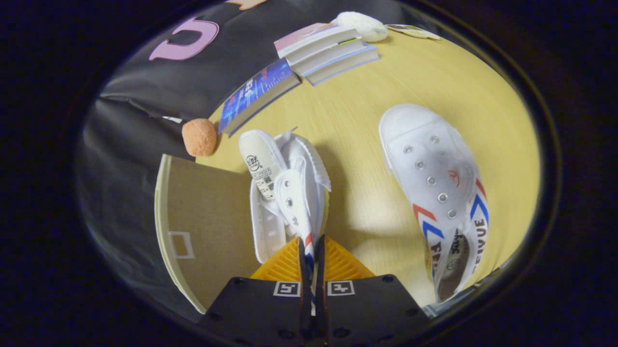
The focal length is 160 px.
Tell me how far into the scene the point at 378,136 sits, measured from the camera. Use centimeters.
Maybe 18 centimeters.
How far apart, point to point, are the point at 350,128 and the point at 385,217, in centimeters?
Approximately 14 centimeters.
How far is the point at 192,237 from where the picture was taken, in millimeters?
The camera is 145 millimeters from the point at 192,237.
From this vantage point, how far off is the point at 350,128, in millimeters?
Maybe 204 millimeters.
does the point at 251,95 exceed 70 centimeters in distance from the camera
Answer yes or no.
no
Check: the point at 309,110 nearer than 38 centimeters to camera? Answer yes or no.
yes
